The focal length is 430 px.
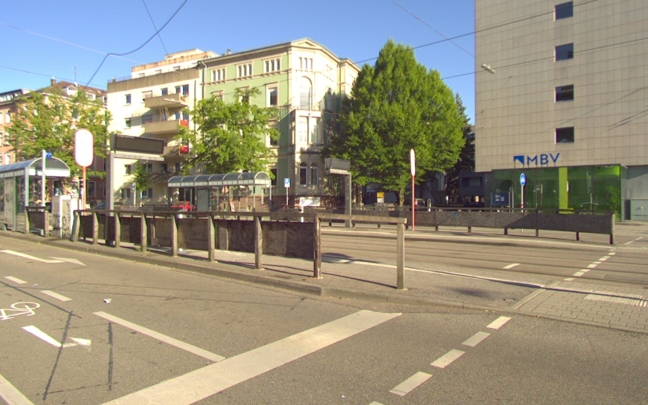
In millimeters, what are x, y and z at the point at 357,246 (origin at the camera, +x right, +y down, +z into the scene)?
(1052, 1375, 13885)

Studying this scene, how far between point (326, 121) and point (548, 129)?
19.6 meters

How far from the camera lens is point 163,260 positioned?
922 centimetres

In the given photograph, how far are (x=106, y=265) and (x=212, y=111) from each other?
28.4 meters

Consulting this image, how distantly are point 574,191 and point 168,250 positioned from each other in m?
34.7

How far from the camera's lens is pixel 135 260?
9.81 m

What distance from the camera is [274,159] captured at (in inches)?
1636

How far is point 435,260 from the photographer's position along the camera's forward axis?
10.5 meters

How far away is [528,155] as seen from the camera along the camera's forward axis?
3725cm

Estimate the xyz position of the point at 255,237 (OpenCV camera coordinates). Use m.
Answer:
(-1.29, 0.63, 8.00)

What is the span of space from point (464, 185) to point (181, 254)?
70.9m

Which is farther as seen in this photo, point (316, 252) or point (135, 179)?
point (135, 179)

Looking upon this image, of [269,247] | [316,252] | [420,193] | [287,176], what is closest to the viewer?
[316,252]

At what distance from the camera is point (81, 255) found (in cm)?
1099

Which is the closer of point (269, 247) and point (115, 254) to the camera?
point (269, 247)

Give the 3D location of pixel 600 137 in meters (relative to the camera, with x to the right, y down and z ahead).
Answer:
(21.21, -4.89, 34.08)

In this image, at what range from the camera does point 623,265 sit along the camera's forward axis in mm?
9641

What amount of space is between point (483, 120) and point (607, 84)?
942cm

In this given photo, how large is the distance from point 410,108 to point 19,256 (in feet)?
94.6

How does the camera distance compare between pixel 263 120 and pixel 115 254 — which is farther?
pixel 263 120

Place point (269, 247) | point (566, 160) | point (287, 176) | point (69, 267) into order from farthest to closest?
point (287, 176) > point (566, 160) > point (69, 267) > point (269, 247)

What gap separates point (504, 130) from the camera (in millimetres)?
38331

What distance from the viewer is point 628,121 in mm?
32998
